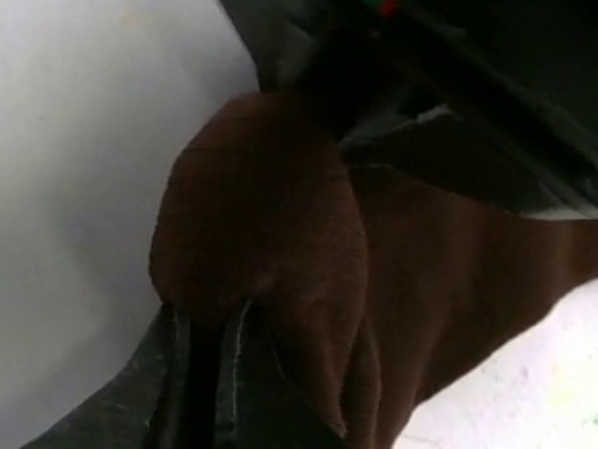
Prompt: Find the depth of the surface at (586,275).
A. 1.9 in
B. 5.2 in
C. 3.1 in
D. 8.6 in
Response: D. 8.6 in

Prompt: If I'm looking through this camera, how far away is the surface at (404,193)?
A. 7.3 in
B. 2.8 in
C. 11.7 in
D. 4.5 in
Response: A. 7.3 in

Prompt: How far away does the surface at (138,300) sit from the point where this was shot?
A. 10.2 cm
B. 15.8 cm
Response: B. 15.8 cm

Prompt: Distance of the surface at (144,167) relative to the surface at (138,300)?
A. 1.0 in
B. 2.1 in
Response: A. 1.0 in

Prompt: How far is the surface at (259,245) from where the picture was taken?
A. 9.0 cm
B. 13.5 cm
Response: B. 13.5 cm

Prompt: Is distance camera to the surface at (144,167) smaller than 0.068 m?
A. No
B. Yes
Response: A. No

